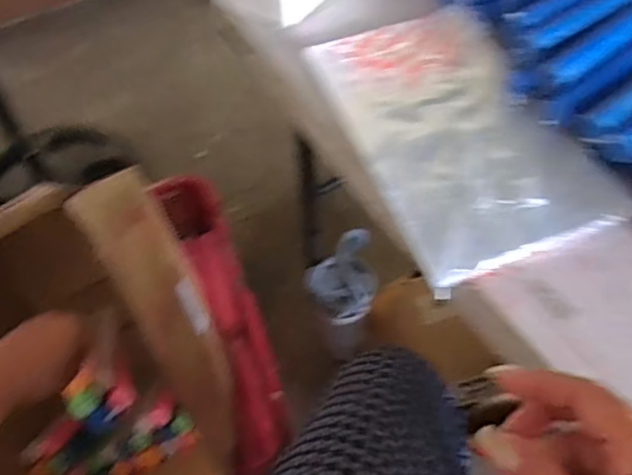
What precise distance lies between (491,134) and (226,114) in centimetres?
113.9

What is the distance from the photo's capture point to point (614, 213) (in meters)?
0.392

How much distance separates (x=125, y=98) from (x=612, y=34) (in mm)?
1567

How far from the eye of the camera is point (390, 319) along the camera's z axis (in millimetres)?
940

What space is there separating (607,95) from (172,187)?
0.742 m

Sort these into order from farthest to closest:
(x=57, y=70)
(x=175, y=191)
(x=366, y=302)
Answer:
(x=57, y=70), (x=175, y=191), (x=366, y=302)

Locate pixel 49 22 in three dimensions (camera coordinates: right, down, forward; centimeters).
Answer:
(-81.5, -65.6, 167.3)

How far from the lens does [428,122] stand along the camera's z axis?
1.461ft

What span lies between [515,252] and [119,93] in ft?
5.292

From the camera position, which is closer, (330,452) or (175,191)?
(330,452)

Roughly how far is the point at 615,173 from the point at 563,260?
0.083 metres

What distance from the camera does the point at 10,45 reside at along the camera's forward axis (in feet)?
5.248

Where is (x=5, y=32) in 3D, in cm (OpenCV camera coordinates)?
(-92.5, -60.9, 162.7)

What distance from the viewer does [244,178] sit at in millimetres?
1510

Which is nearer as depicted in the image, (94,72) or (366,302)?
(366,302)

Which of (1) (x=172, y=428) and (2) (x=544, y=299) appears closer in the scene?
(2) (x=544, y=299)

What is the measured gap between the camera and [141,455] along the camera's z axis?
2.450 feet

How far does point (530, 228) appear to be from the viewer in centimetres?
39.3

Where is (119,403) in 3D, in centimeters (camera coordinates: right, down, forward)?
(-20.5, 17.2, 59.3)

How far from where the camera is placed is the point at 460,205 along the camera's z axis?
0.406 meters

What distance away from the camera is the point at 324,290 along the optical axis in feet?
3.025

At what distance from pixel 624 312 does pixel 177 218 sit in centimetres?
80.5

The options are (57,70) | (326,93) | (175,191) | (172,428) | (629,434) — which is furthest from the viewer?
(57,70)
